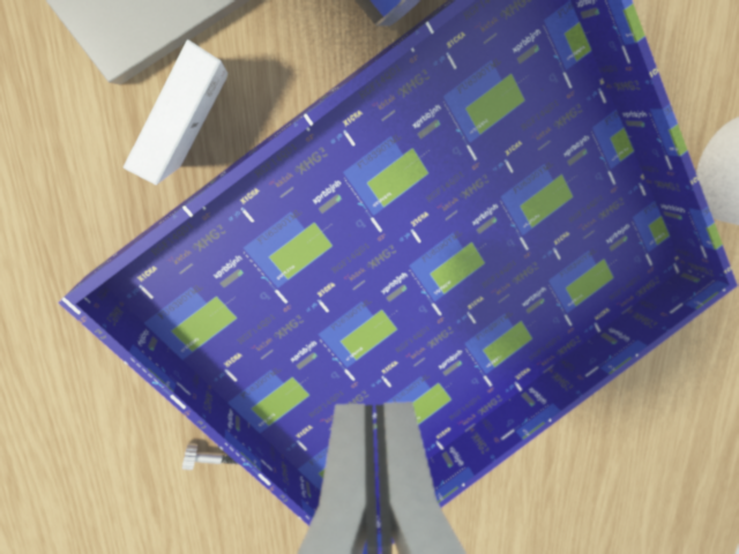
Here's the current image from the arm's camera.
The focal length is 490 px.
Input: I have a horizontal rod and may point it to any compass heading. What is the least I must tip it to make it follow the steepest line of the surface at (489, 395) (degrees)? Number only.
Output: 0
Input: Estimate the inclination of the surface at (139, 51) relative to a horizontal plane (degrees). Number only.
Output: 0
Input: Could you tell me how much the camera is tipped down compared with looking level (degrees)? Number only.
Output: 68
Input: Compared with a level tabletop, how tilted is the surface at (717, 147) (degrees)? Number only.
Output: 90
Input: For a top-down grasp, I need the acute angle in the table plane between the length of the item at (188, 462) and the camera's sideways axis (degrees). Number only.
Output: 16
